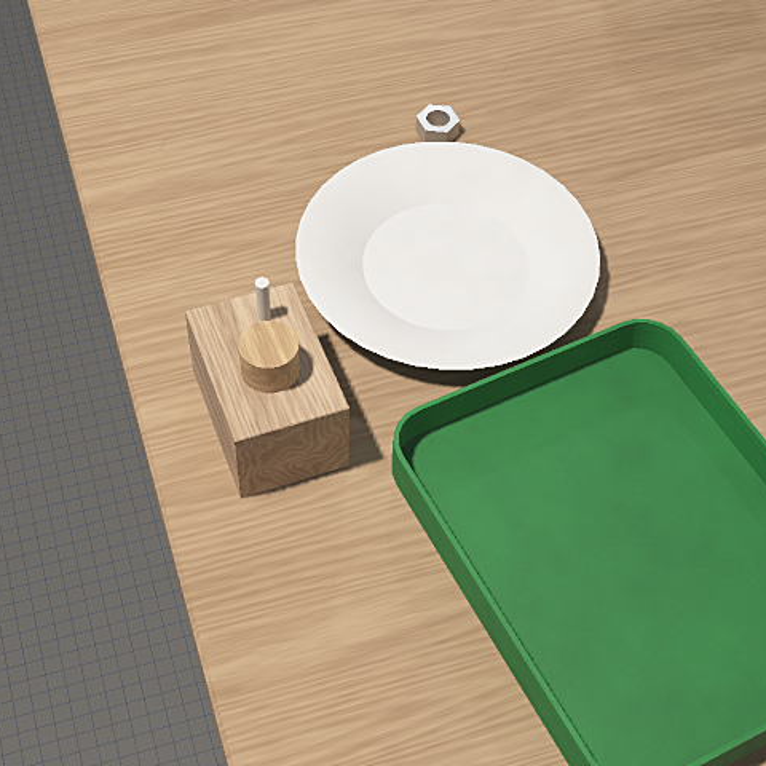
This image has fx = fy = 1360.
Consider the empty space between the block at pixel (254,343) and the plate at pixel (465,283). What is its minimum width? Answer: approx. 0.012 metres
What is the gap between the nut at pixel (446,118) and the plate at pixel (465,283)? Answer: approx. 0.014 metres
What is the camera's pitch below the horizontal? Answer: approx. 54°
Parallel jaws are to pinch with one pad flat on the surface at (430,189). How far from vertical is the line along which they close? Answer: approx. 29°
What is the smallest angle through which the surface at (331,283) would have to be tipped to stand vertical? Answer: approx. 72°
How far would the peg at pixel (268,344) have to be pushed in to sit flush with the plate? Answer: approx. 0.017 metres
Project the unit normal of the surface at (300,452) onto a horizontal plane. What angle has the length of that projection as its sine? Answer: approx. 90°
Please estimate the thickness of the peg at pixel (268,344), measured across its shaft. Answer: approx. 0.024 metres
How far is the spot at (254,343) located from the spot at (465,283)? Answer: approx. 0.135 metres
